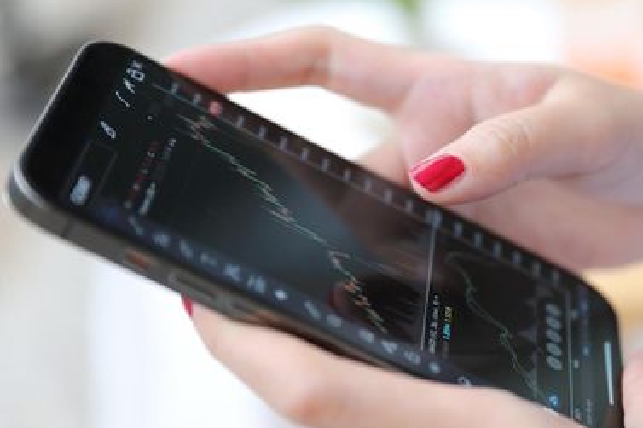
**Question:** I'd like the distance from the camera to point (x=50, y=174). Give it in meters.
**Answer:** 0.295 meters.

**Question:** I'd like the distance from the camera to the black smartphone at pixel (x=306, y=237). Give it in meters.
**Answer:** 0.326 meters.

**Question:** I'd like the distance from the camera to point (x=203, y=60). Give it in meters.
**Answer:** 0.345 meters.

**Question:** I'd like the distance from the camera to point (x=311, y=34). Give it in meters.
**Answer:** 0.355 meters.

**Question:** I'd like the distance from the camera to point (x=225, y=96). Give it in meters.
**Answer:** 0.342 meters.

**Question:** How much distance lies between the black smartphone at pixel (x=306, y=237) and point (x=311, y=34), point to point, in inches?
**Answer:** 2.1 inches.

